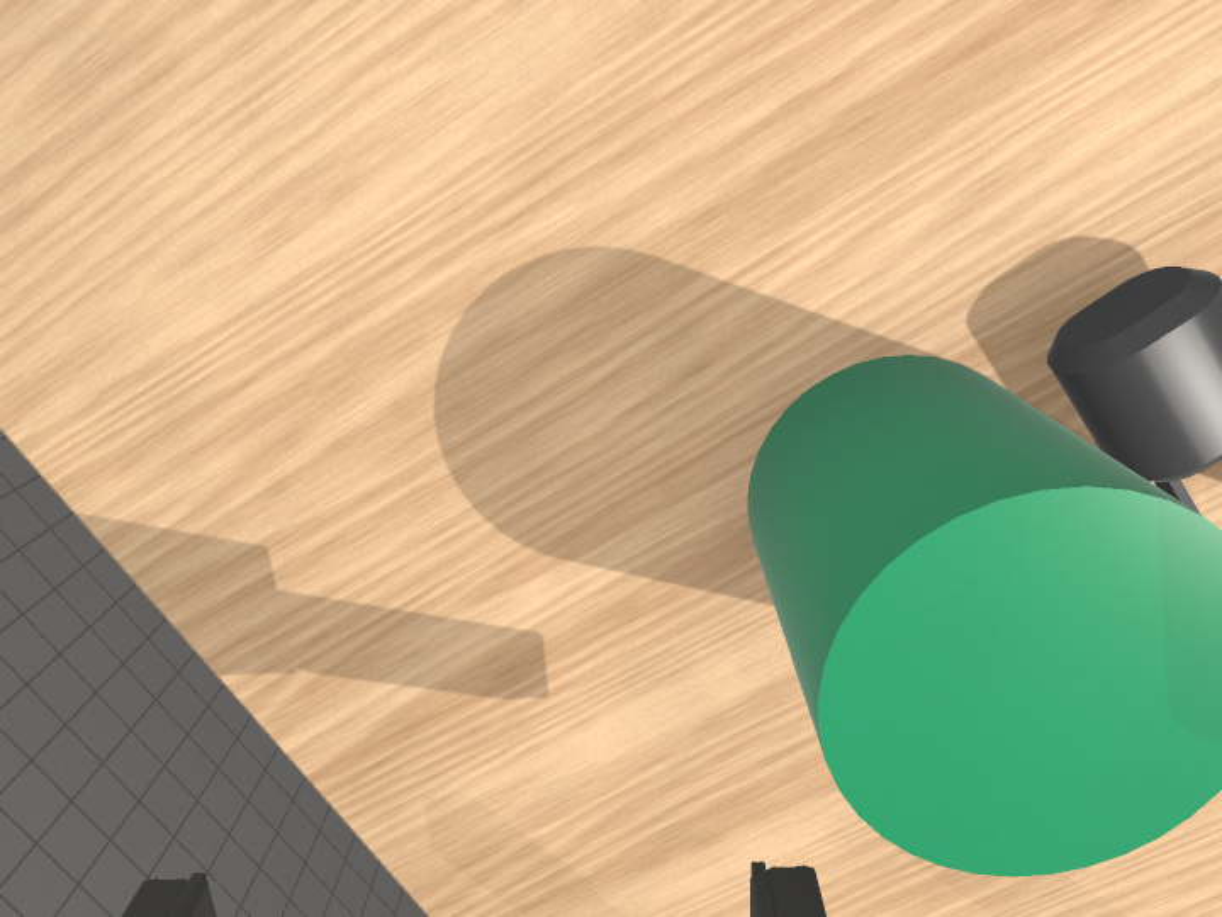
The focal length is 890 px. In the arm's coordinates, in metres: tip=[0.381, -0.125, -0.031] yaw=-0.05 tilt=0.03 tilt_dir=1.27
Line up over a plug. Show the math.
Plug: at (1149, 374)
Going straight down, the gripper lands at: (515, 710)
Offset right in the picture ≈ 0.092 m
Offset up in the picture ≈ 0.063 m
Picture right, in the arm's axes = (cos(yaw), sin(yaw)) = (cos(-0.05), sin(-0.05)) = (0.999, -0.050)
Picture up, in the arm's axes = (-sin(yaw), cos(yaw)) = (0.050, 0.999)
Move = offset right × picture right + offset up × picture up = 0.092 × (0.999, -0.050) + 0.063 × (0.050, 0.999) = (0.095, 0.058) m
New position = tip + move = (0.381, -0.125) + (0.095, 0.058) = (0.476, -0.067) m
Distance to move = √(0.095² + 0.058²) = 0.111 m
Lined up before moving (within 0.02 m)? 0.111 ≥ 0.02, so no
